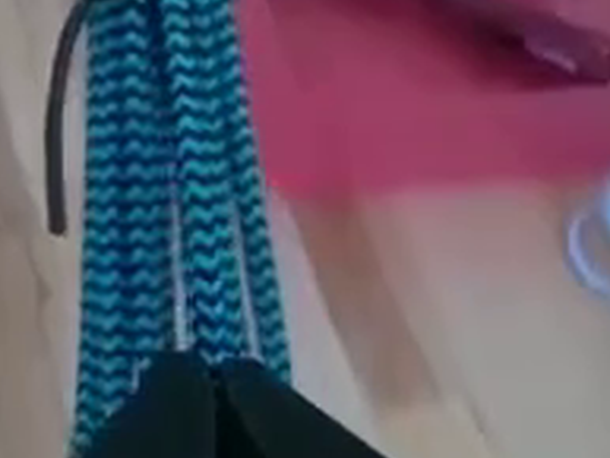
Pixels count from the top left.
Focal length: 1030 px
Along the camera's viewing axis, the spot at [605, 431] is 14.7 inches out.
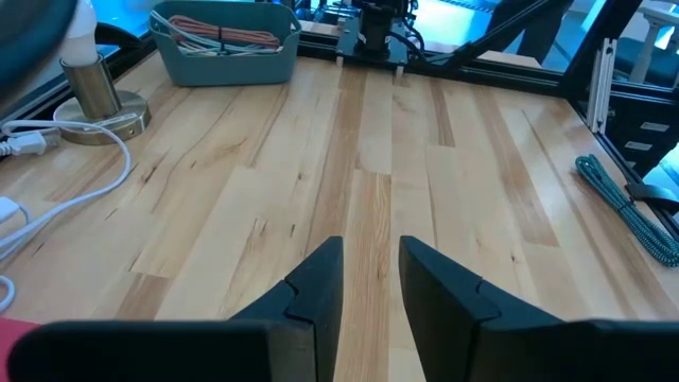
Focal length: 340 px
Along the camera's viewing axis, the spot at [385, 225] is 16.9 inches out.
